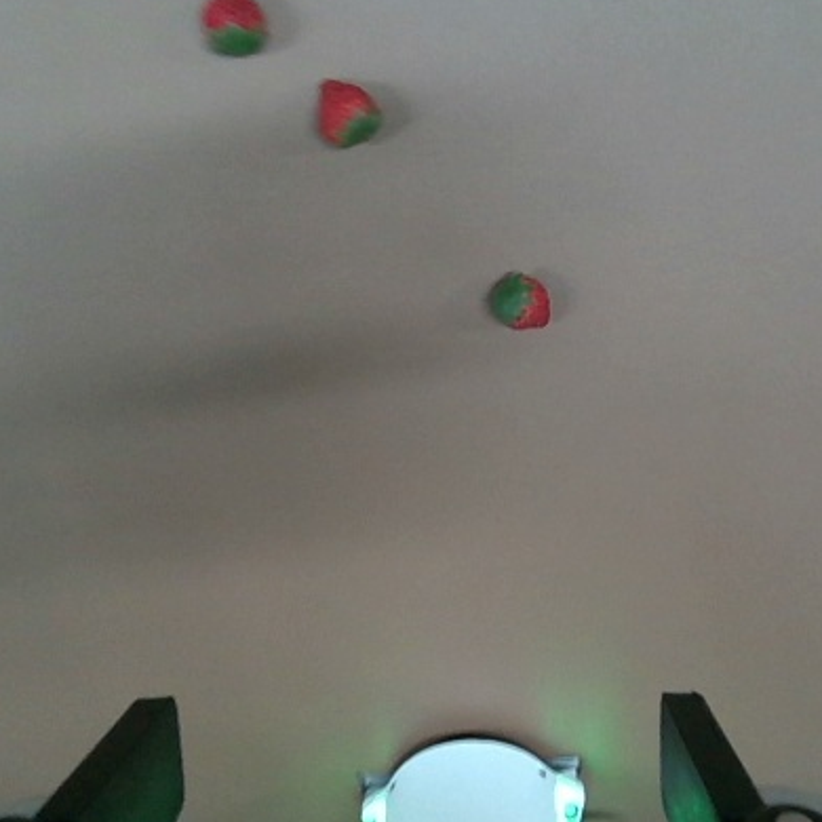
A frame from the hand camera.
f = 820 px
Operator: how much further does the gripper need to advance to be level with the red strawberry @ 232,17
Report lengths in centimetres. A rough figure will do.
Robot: 28 centimetres
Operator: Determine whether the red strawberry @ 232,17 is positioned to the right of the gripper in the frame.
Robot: No
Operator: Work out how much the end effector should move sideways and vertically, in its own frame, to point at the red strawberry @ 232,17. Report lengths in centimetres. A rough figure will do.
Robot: 11 centimetres to the left, 23 centimetres up
